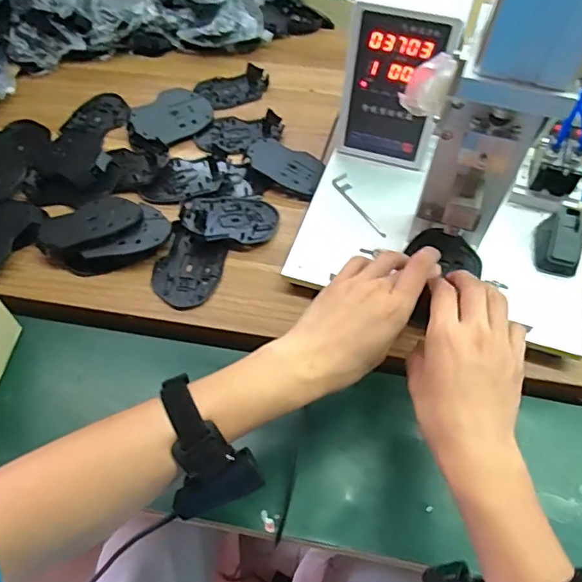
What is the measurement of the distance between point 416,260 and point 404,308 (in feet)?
0.155

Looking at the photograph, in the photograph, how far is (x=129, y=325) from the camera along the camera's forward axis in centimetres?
54.3

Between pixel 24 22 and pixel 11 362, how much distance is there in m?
0.500

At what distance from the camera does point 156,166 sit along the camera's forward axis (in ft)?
2.091

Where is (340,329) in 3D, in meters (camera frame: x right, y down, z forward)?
(0.038, 0.031, 0.400)

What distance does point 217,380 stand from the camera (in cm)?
38.0

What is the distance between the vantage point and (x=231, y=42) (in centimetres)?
78.8

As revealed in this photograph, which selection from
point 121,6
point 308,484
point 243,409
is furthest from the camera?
point 121,6

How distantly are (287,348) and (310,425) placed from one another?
0.122 meters

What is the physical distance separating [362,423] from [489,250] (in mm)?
227

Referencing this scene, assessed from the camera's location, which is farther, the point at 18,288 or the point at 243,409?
the point at 18,288

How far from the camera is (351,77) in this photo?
570 mm

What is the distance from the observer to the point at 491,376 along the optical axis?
0.370 m

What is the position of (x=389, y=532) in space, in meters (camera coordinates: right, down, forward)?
(0.089, 0.221, 0.456)

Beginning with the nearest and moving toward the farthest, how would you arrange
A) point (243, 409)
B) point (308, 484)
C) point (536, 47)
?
point (536, 47)
point (243, 409)
point (308, 484)

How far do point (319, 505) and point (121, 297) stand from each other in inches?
11.51

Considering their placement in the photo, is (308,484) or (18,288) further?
(18,288)

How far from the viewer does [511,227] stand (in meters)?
0.571

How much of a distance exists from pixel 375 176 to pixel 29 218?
40.3cm

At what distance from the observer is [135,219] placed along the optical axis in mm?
574

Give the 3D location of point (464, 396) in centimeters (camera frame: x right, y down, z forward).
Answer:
(12.4, 7.6, 36.5)

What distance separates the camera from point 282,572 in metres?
1.049

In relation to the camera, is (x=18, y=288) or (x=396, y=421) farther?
(x=18, y=288)
